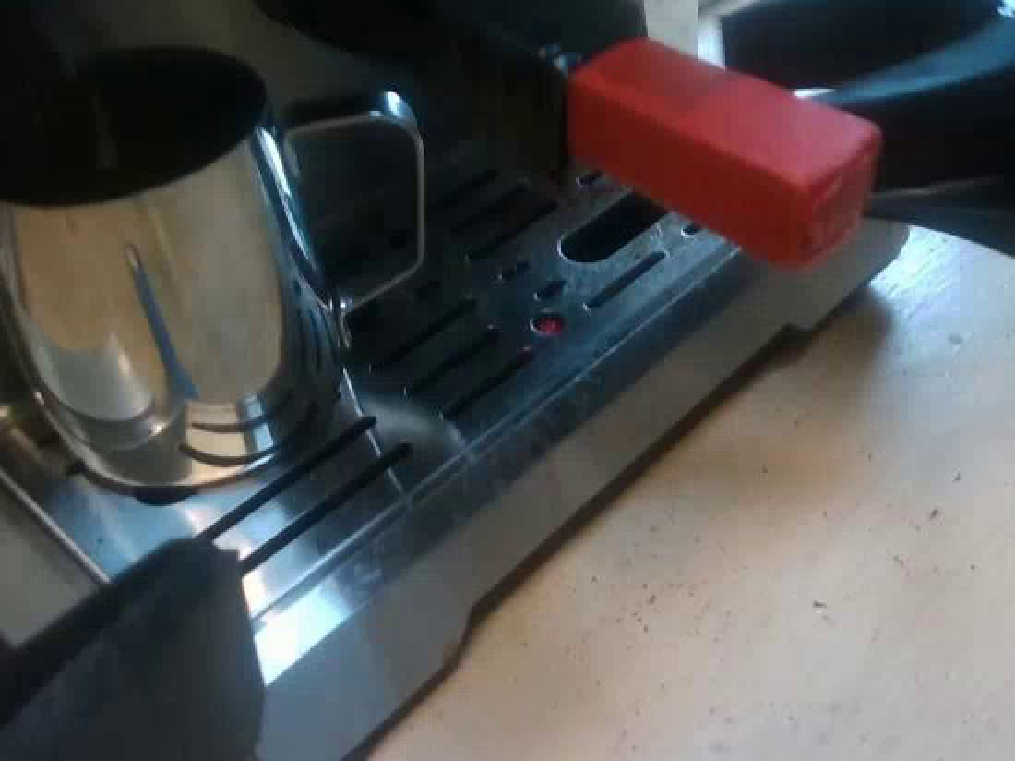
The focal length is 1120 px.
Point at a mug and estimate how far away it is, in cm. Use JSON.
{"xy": [174, 309], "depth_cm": 26.1}
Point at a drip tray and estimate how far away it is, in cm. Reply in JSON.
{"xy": [556, 337], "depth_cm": 33.8}
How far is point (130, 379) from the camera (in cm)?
27.1
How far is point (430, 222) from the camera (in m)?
0.381
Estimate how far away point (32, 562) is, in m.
0.282
